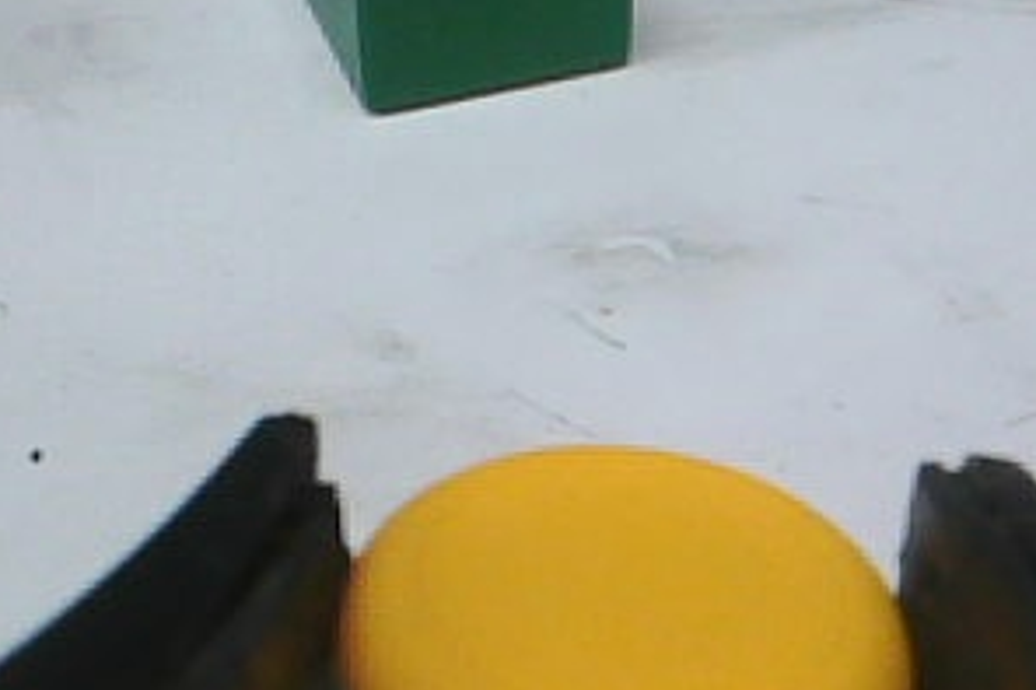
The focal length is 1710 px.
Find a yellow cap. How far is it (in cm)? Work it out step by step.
Position in the image: (628, 653)
Endpoints: (344, 660), (908, 660)
Span in the image = 908 - 344 = 564 px
Actual span ≈ 3.5 cm
Depth = focal length * actual span / span in the image = 1710 * 3.5 / 564 = 10.6 cm
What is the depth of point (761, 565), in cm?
11.1
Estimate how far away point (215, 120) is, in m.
0.288
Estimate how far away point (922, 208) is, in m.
0.277
